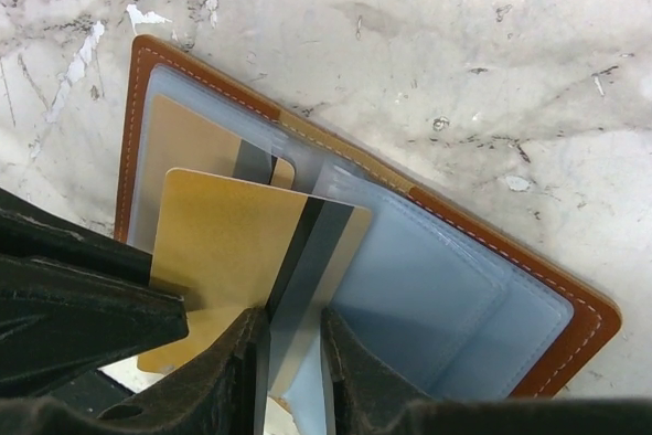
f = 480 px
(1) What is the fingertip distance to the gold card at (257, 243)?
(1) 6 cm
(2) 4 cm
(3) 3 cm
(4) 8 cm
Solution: 3
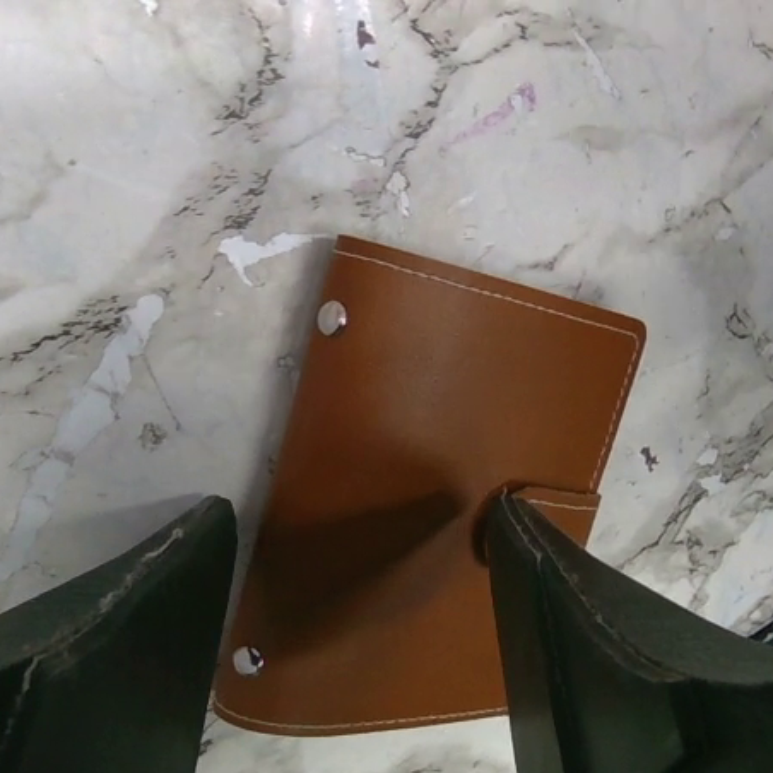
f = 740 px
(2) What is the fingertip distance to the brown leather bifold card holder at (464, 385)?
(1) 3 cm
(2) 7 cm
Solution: 1
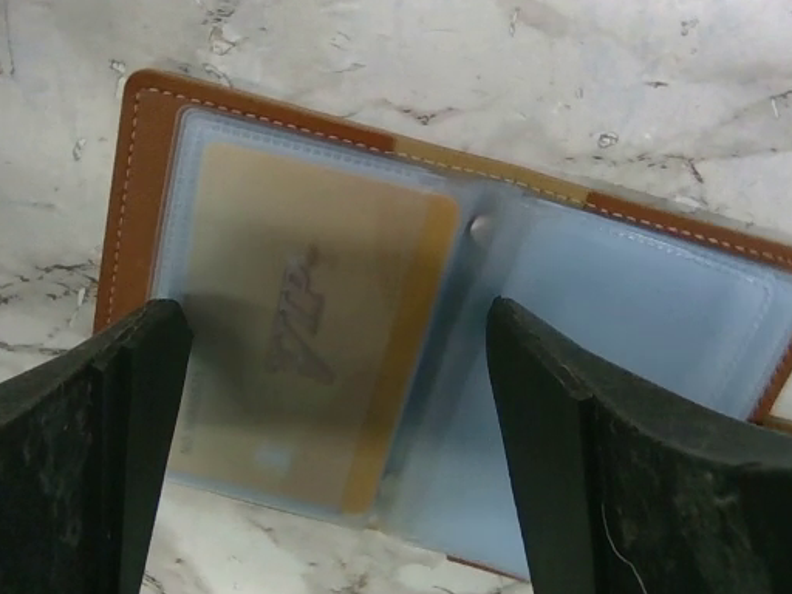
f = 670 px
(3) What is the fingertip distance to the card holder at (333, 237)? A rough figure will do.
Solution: 2 cm
